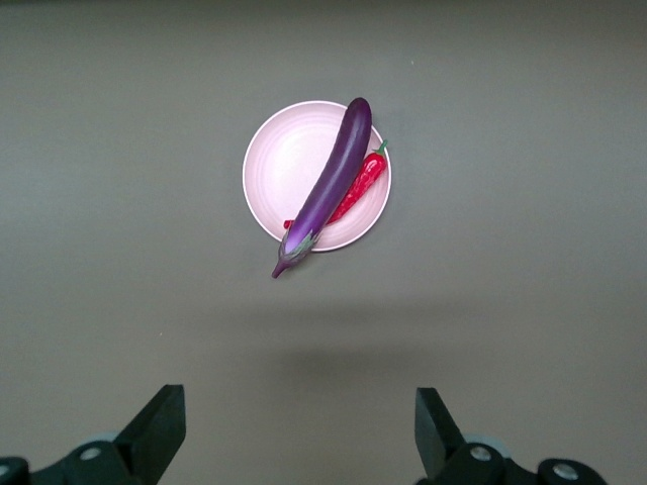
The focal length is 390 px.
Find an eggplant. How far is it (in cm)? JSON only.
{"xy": [345, 162], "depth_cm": 48.1}
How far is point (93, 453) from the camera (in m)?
0.102
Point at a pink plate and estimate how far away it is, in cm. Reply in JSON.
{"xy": [288, 151], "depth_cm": 53.1}
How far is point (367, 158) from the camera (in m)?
0.514
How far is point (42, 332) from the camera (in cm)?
58.0
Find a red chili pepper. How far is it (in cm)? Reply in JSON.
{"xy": [374, 166], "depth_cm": 51.0}
